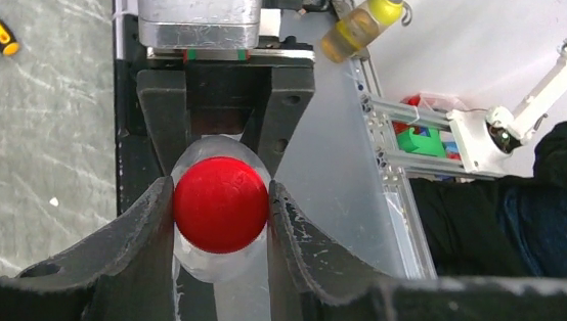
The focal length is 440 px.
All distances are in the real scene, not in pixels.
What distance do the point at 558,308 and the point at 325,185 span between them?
0.742m

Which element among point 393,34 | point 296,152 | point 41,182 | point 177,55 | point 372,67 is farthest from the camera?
point 393,34

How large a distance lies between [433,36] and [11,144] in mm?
1631

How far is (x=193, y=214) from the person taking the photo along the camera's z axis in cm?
13.5

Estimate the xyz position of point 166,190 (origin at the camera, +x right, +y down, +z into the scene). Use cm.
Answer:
(-3.4, 0.9, 12.8)

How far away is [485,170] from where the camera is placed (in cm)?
104.5

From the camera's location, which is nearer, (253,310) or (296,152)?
(253,310)

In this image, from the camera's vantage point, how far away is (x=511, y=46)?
76.80 inches

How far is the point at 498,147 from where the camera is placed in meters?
1.015

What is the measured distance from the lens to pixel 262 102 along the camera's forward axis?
217 mm

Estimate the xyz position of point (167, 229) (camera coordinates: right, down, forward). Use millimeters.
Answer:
(-26, 15, 98)

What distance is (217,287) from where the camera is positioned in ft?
1.884

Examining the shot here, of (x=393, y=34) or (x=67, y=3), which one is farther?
(x=393, y=34)

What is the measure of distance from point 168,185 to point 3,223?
0.419 meters

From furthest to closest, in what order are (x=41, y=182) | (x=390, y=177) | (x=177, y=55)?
(x=390, y=177) > (x=41, y=182) > (x=177, y=55)

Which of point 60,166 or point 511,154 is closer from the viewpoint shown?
point 60,166

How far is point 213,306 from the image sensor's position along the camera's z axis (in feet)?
1.840

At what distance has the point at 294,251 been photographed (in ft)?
0.288

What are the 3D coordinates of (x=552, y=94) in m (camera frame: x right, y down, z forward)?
(0.598, -0.149, 1.032)

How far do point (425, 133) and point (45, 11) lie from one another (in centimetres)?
80.3

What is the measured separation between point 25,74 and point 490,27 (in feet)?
5.717

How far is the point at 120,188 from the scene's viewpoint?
54.7 centimetres

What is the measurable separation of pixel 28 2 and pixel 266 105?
52.2 cm
